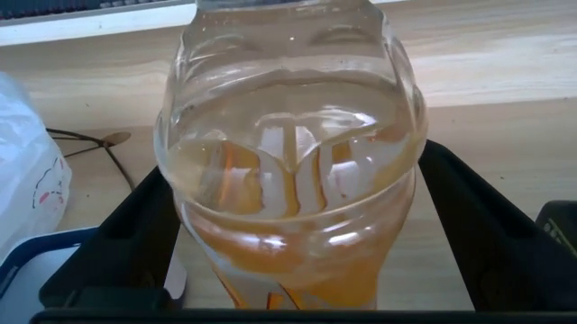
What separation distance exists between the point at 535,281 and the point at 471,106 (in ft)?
1.313

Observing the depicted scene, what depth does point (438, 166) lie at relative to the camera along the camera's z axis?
106 millimetres

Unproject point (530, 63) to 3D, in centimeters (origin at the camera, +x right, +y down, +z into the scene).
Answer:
(29.9, -12.0, 36.5)

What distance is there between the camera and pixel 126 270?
6.7cm

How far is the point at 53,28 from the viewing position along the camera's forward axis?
31.7cm

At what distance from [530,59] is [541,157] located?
0.469 feet

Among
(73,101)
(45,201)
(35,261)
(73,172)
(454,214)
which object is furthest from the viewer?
(73,101)

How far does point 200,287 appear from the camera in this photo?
22.6 centimetres

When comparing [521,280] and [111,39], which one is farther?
[111,39]

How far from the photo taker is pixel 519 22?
34.1 cm

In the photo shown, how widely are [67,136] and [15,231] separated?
31.8 cm

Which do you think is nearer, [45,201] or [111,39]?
[45,201]

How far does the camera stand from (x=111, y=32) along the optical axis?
0.316 m

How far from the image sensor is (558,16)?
334 mm

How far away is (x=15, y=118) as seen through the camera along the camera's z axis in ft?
0.871

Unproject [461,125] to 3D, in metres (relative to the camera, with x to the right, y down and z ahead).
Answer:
(0.214, -0.043, 0.366)

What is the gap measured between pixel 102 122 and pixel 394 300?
521 millimetres

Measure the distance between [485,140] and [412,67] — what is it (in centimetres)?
12.6

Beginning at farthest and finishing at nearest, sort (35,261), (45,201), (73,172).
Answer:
(73,172), (45,201), (35,261)

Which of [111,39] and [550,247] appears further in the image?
[111,39]

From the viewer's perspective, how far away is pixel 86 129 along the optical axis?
1.693 ft

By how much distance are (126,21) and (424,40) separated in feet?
1.112

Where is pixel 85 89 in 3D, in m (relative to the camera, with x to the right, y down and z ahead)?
(-0.324, -0.113, 0.472)
